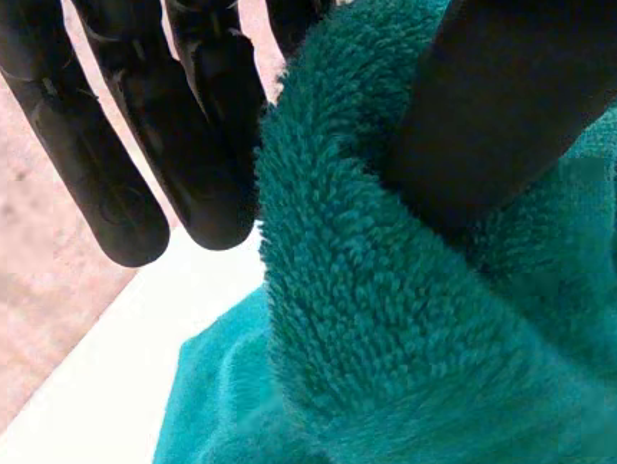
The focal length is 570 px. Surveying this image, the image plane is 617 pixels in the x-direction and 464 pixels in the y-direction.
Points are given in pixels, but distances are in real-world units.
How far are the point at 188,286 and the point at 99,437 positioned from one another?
15.4 centimetres

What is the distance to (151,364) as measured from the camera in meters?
0.43

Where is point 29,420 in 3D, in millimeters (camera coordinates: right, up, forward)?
(-271, -183, 526)

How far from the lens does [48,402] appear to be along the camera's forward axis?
530 mm

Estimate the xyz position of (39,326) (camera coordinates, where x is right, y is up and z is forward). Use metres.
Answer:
(-0.289, -0.102, 0.587)

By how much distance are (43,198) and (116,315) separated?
154mm

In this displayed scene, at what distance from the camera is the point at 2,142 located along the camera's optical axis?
589mm

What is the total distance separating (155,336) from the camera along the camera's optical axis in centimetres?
46.6

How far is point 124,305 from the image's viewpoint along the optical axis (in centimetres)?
60.3

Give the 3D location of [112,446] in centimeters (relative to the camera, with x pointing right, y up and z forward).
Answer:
(-13.3, -14.6, 37.1)

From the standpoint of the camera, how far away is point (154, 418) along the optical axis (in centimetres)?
36.1

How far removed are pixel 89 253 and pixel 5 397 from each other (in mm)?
175

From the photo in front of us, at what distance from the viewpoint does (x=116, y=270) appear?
652 millimetres

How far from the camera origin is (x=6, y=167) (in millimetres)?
588

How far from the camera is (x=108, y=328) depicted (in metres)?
0.58
